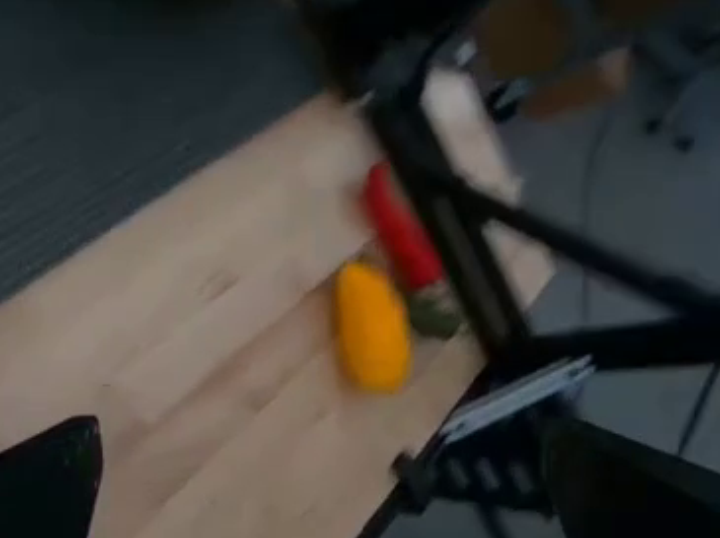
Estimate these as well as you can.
**Question:** Does reaching the yellow pepper mean moving the hand left or right?
**Answer:** right

**Question:** Can you tell how far the yellow pepper is from the camera?
**Answer:** ~21.0 in

